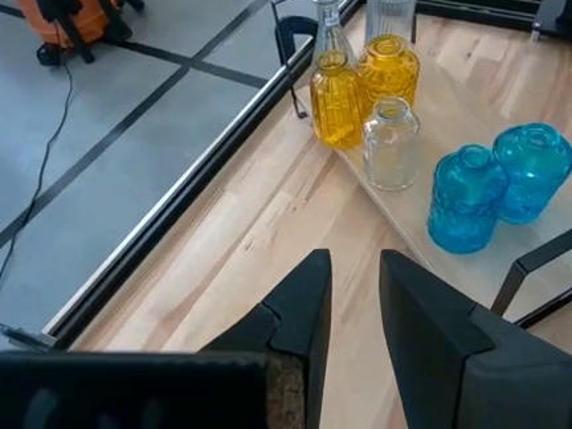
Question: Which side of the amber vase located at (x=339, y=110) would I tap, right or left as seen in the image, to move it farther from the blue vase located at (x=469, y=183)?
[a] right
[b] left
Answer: [a]

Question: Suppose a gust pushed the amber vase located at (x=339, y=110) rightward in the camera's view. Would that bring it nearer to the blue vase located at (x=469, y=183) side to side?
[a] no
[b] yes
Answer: [b]

